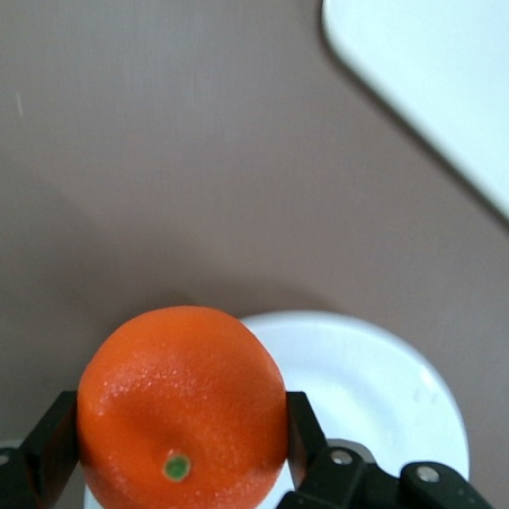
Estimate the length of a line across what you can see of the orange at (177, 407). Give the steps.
Physical size ≈ 6.7 cm
Edges: (78, 407), (285, 407)
Apparent size = 285 - 78 = 207 px
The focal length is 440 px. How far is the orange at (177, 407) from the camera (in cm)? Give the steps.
Distance from the camera = focal length × physical size / apparent size = 440 × 6.7 / 207 = 14.2 cm
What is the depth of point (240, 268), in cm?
26.0
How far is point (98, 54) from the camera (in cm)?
23.0
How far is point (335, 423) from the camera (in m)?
0.261
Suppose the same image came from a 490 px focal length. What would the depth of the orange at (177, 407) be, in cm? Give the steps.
Distance from the camera = focal length × physical size / apparent size = 490 × 6.7 / 207 = 15.9 cm
